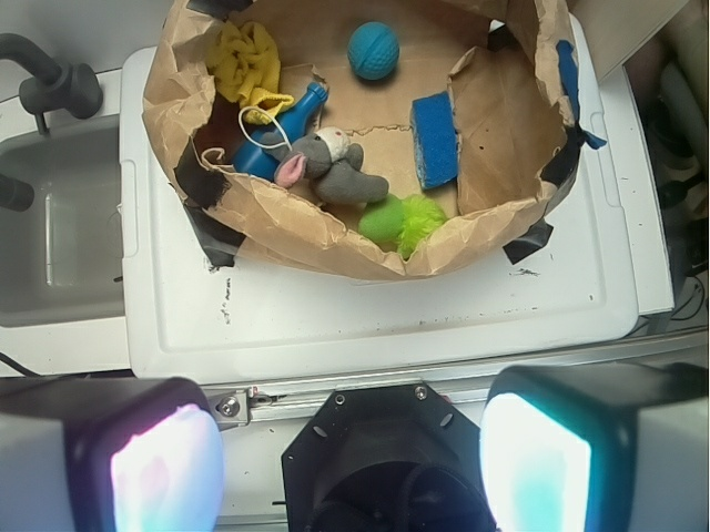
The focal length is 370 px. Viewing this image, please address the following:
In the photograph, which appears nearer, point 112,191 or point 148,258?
point 148,258

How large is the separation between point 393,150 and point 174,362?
0.776 feet

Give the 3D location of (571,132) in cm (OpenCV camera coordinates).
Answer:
(10.8, -6.5, 16.2)

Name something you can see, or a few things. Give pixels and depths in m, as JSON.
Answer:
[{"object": "grey plush mouse", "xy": [334, 166], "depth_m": 0.229}, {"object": "lime-green plush", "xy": [409, 222], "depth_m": 0.247}, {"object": "blue ball", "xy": [374, 50], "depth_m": 0.260}, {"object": "sink", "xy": [56, 222], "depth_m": 0.373}, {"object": "blue sponge", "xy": [435, 137], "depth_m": 0.262}, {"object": "white board", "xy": [388, 321], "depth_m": 0.276}]

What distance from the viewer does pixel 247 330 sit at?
28.1 centimetres

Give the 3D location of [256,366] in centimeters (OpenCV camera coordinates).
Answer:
(-6.1, 7.2, 27.7)

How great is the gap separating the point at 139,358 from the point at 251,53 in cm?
24.3

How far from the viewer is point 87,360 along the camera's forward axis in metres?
0.30

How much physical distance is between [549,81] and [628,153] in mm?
167

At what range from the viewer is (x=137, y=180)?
29.4 cm

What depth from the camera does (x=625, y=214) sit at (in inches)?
10.87

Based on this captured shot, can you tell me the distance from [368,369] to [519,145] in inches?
8.24

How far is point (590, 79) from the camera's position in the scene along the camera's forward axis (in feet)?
0.94

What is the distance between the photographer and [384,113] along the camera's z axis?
28.7 cm

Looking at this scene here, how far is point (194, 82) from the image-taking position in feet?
0.64

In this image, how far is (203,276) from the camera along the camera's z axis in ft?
0.94

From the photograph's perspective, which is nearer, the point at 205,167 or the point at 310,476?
the point at 205,167
